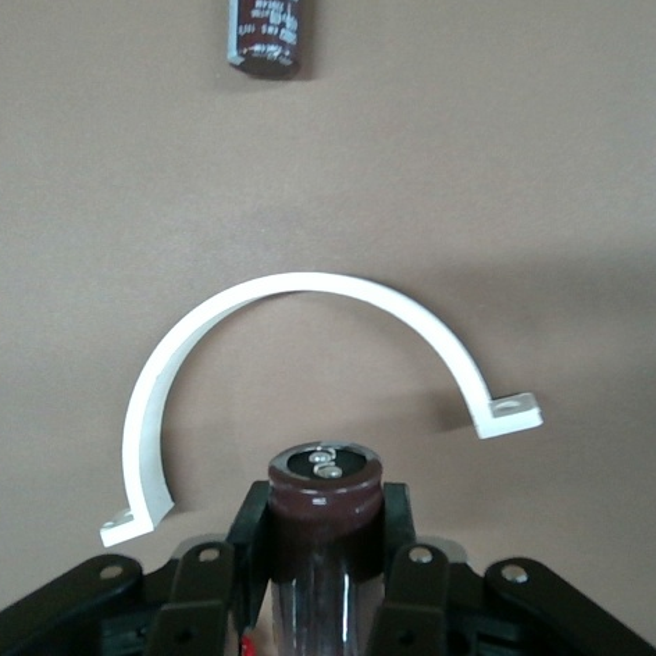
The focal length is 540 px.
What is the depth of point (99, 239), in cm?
24.6
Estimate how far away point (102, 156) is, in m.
0.242
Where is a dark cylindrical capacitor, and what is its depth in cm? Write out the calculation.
Location: (266, 15)
Edge pixels: (228, 31), (299, 34)
Apparent size = sqrt((299 - 228)^2 + (34 - 31)^2) = 71 px
Real size: about 2.7 cm
Depth = focal length * real size / apparent size = 540 * 2.7 / 71 = 20.5 cm
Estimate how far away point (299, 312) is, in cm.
24.3
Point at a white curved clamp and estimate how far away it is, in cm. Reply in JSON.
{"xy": [510, 413], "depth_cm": 21.9}
